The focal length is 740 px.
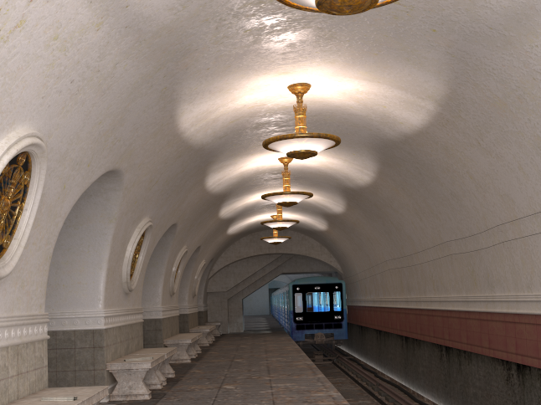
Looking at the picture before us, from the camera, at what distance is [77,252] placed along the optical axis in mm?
9896

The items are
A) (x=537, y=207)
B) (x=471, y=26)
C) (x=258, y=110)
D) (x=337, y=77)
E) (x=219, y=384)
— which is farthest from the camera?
(x=219, y=384)

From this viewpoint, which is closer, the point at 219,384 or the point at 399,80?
the point at 399,80

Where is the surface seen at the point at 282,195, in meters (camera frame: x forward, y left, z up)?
(13.97, -0.23, 0.13)

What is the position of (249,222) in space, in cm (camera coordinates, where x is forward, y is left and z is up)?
(2434, 70, -65)

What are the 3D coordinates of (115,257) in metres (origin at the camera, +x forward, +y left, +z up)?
(10.42, 2.18, -0.77)

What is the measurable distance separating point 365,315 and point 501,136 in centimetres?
1640

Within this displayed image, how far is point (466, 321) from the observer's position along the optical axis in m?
12.5

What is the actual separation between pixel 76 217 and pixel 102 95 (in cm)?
338

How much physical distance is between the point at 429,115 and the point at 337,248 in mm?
16969

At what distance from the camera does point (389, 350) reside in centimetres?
2049

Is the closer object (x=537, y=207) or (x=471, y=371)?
(x=537, y=207)

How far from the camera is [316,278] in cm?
2817

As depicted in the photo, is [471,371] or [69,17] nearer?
[69,17]

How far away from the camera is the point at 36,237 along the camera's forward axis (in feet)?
22.1

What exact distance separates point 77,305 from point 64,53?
17.1 feet

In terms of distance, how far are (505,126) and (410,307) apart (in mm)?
9218

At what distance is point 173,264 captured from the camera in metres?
17.0

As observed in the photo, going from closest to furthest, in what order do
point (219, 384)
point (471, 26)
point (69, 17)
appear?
point (69, 17) → point (471, 26) → point (219, 384)

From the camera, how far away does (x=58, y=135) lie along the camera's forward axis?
249 inches

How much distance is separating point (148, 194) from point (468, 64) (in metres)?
5.12

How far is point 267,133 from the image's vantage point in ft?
39.8

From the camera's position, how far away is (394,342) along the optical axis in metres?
19.7
